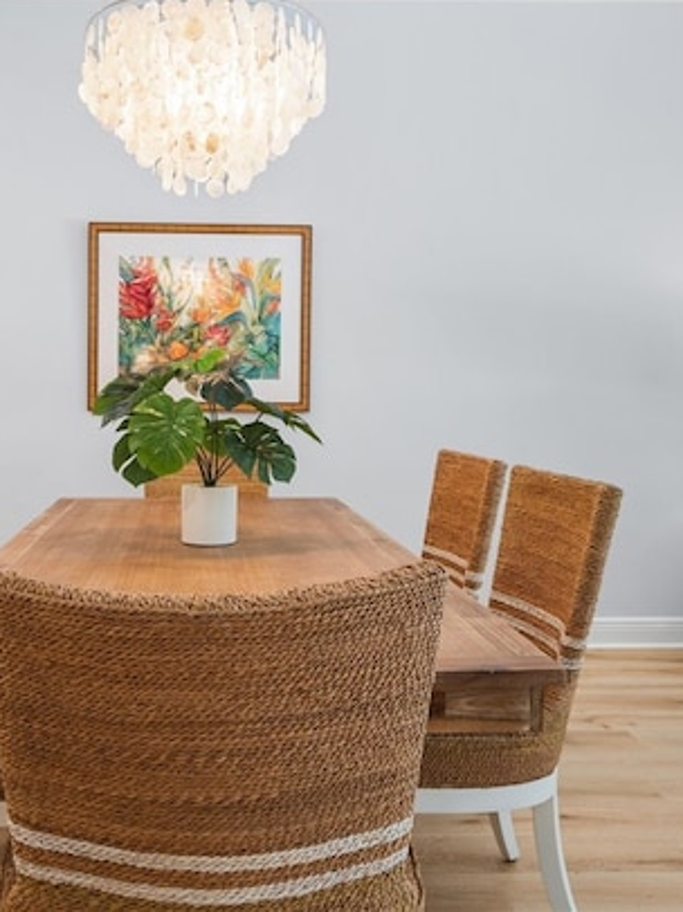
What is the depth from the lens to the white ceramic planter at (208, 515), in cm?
193.1
